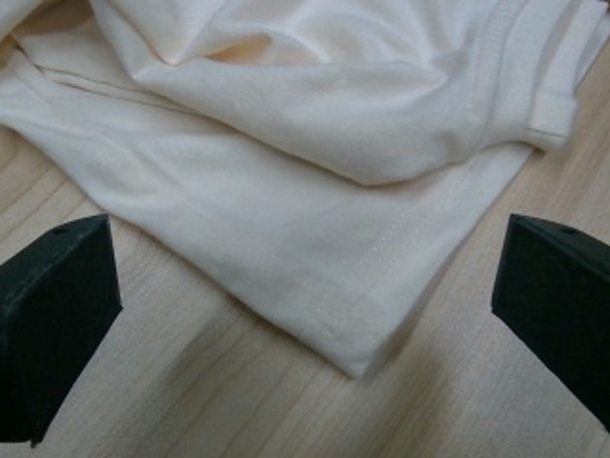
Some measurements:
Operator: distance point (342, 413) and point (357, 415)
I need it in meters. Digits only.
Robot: 0.004
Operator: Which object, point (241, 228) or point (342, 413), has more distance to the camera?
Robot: point (241, 228)
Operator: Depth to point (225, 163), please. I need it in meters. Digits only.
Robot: 0.142
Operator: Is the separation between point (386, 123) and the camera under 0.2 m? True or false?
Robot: True.
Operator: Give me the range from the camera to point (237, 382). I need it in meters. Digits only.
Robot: 0.112
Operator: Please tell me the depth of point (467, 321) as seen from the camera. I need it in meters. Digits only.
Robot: 0.123
